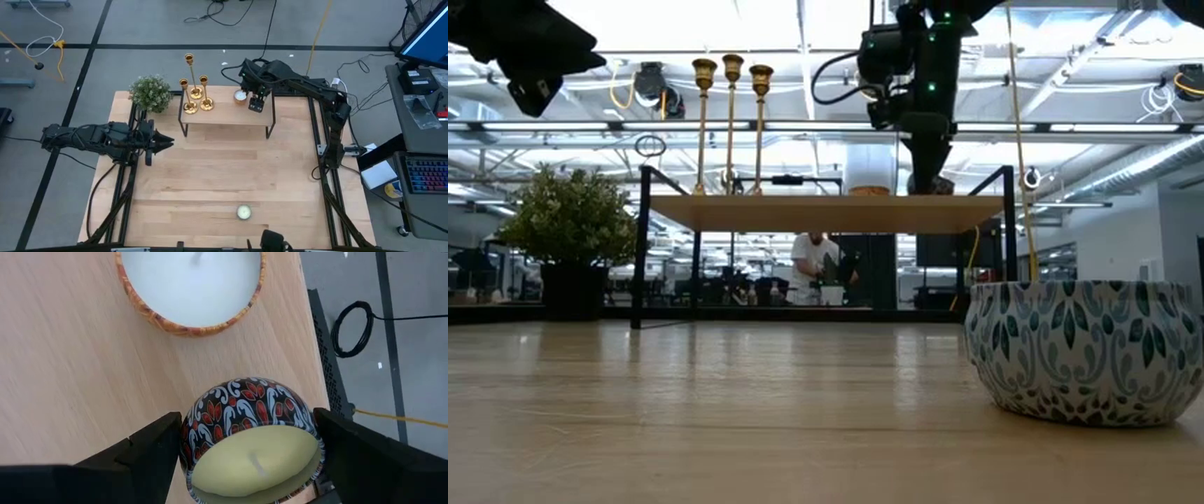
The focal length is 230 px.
Question: please estimate depth for the patterned candle tin at 250,444
a) 9 centimetres
b) 20 centimetres
Answer: a) 9 centimetres

Question: please estimate depth for the spot at 371,346
a) 34 centimetres
b) 138 centimetres
c) 17 centimetres
d) 68 centimetres
Answer: b) 138 centimetres

Question: please estimate depth for the spot at 315,278
a) 119 centimetres
b) 204 centimetres
c) 70 centimetres
Answer: a) 119 centimetres

Question: please estimate depth for the spot at 71,438
a) 23 centimetres
b) 12 centimetres
Answer: b) 12 centimetres

